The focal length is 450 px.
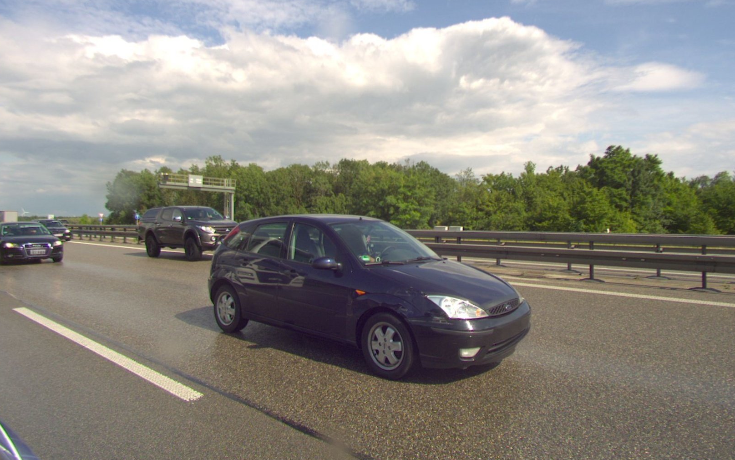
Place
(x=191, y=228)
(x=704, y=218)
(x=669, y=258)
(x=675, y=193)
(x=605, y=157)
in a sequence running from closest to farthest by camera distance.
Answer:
(x=669, y=258) → (x=191, y=228) → (x=704, y=218) → (x=605, y=157) → (x=675, y=193)

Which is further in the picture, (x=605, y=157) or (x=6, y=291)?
(x=605, y=157)

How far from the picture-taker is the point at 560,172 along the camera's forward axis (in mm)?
60357

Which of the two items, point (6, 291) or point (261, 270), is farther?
point (6, 291)

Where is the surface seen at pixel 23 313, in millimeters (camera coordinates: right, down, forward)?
(-5373, 1263, 7128)

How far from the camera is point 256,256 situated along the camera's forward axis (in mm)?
6429

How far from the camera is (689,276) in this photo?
10960 millimetres

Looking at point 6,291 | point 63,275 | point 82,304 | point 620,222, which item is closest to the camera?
point 82,304

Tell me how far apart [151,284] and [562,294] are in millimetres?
8502

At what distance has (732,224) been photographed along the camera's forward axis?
42.2 metres

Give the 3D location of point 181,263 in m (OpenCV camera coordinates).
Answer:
(-5.96, 1.04, 14.58)

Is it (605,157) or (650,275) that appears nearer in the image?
(650,275)

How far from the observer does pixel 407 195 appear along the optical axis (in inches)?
2044

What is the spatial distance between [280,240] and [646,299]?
6.01 metres

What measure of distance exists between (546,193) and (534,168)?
30.3 ft

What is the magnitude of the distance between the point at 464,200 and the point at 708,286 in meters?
48.1

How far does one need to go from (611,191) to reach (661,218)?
6270mm

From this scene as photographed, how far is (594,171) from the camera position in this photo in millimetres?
54216

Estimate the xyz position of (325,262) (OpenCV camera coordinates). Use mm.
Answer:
(-431, 321, 4665)

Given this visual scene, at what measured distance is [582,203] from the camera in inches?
1846

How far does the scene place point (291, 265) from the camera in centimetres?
475

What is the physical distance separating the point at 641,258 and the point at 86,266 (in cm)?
1520

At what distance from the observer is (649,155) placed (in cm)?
5359
